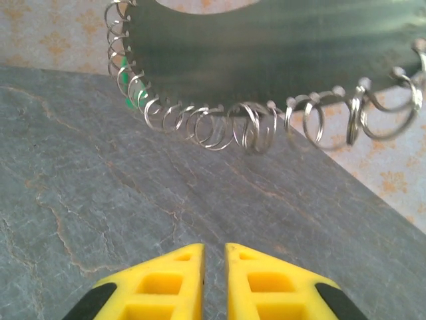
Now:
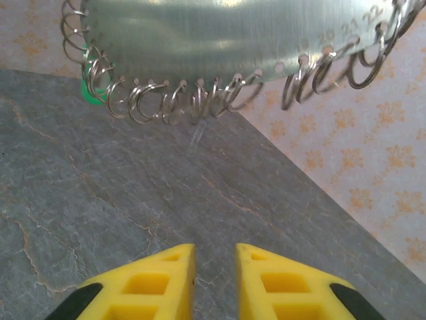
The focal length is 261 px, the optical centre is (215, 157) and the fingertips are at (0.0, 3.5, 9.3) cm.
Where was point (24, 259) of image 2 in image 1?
[58, 241]
